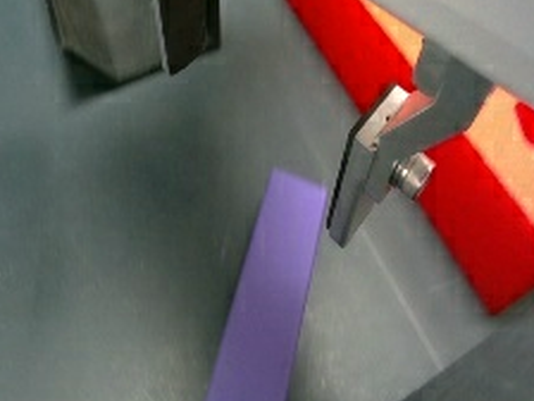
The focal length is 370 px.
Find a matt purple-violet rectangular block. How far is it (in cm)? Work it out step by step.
Pixel: (249, 390)
Opposite edges: (234, 303), (302, 317)
Apparent span = √((302 − 234)² + (317 − 303)²) = 69 px
Physical span ≈ 3.1 cm
Distance = focal length × physical span ÷ apparent span = 370 × 3.1 ÷ 69 = 16.6 cm
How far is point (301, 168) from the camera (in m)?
0.230
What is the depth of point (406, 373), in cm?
17.9
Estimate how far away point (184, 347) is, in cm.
18.2
